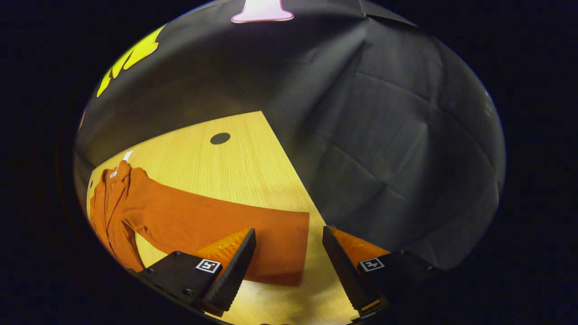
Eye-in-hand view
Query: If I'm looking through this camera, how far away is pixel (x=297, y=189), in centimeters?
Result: 20.8 centimeters
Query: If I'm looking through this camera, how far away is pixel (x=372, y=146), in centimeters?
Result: 45.0 centimeters
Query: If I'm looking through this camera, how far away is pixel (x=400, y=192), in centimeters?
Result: 38.0 centimeters
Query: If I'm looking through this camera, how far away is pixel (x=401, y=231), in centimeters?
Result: 37.5 centimeters
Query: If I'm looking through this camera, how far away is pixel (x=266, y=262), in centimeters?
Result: 12.5 centimeters
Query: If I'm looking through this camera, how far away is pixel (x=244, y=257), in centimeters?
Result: 9.3 centimeters
